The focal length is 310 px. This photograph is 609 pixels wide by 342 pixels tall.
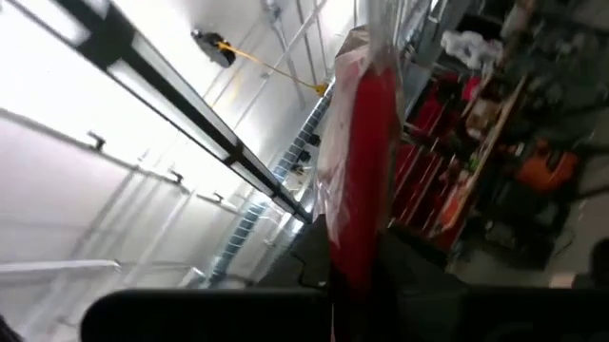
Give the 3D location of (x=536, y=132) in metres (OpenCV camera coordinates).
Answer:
(2.154, -0.380, 2.846)

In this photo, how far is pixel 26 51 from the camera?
1.56 meters

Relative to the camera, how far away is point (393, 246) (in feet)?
0.25

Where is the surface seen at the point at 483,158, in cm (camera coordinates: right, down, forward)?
(164.4, -13.8, 282.1)

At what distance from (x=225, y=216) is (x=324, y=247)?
13.940 feet

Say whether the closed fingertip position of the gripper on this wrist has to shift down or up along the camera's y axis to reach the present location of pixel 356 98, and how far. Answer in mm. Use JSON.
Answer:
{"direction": "up", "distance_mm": 34}

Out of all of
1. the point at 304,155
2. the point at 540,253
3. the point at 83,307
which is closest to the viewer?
the point at 540,253

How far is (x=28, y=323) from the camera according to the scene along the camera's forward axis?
2.41 metres

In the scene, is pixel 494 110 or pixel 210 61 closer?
pixel 210 61

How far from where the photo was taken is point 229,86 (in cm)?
301.2

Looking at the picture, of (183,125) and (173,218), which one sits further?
(173,218)

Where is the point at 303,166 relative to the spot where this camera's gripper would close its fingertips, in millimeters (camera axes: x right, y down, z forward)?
(-49, -118, 4732)

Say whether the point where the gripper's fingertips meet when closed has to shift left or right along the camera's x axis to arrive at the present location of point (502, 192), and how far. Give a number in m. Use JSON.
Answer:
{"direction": "right", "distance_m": 1.628}

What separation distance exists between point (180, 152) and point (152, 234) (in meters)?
0.96

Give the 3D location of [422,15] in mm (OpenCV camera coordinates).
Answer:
(1921, -2579, 4998)

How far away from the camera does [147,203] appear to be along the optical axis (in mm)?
2923

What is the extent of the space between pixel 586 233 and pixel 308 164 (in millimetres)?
3405

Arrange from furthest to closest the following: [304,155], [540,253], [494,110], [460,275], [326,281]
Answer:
1. [304,155]
2. [460,275]
3. [494,110]
4. [540,253]
5. [326,281]

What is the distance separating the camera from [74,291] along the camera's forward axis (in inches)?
104.15

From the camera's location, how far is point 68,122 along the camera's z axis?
194.1 cm

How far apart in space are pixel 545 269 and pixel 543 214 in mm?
441

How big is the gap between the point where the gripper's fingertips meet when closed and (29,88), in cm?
220.6

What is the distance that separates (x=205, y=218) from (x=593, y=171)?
3.77 metres

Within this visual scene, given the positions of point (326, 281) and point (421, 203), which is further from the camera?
point (421, 203)

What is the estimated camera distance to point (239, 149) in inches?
86.93

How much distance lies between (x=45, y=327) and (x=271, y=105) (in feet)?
9.94

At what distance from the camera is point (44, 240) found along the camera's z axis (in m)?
2.20
